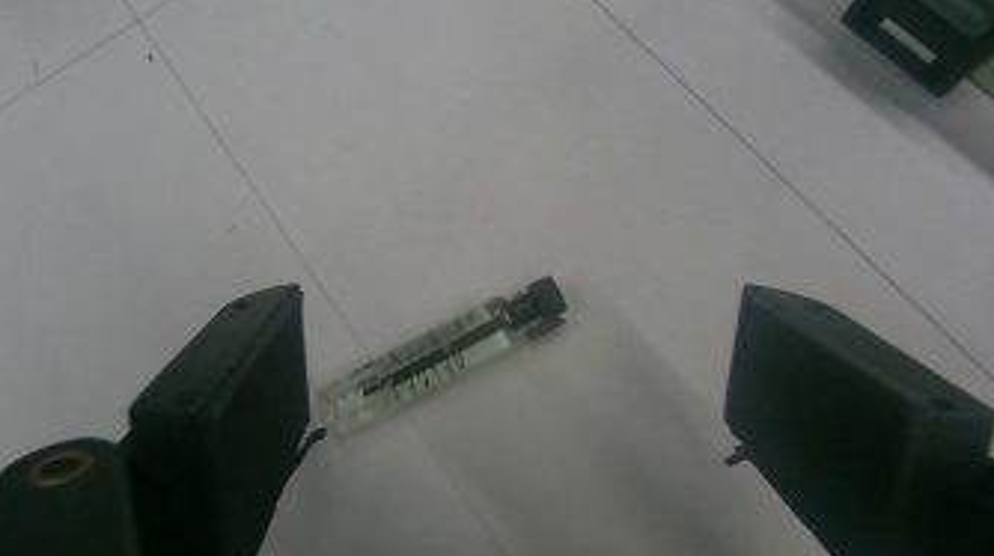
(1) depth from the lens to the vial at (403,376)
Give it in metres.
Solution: 0.129 metres.
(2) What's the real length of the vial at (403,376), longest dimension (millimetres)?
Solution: 54 millimetres.
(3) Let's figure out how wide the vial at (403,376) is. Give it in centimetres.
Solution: 1.1 centimetres.
